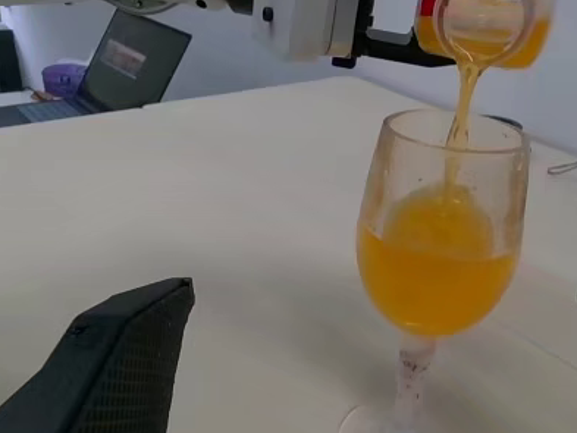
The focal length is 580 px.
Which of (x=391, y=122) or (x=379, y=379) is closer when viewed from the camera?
(x=391, y=122)

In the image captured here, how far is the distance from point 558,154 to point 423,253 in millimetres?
569

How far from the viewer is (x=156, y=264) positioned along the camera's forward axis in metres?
0.427

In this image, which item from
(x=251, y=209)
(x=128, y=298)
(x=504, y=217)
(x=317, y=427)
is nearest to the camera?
(x=128, y=298)

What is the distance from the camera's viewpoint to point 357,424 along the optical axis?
0.978 ft

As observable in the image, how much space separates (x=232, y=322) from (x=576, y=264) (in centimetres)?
29.4

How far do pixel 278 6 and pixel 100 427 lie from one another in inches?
7.17

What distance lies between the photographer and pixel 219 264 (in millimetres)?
432

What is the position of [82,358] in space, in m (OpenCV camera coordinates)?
(-0.025, 0.017, 0.071)

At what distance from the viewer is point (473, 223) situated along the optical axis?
0.216m

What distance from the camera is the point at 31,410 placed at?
0.064 meters

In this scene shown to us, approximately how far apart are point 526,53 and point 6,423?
8.86 inches

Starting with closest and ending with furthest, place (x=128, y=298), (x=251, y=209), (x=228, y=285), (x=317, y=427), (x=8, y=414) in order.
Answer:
(x=8, y=414) → (x=128, y=298) → (x=317, y=427) → (x=228, y=285) → (x=251, y=209)

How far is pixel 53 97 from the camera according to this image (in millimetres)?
1268

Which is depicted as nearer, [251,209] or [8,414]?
[8,414]

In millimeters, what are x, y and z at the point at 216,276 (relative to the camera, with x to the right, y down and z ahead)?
(-51, 44, 417)

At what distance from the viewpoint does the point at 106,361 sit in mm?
70

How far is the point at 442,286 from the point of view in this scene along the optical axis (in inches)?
8.85

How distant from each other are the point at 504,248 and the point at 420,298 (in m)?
0.039

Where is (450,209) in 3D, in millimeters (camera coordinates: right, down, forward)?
(61, -3, 216)

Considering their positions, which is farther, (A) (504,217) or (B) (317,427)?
(B) (317,427)

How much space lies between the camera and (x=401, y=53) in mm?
270

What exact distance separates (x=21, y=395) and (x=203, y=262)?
1.214 ft
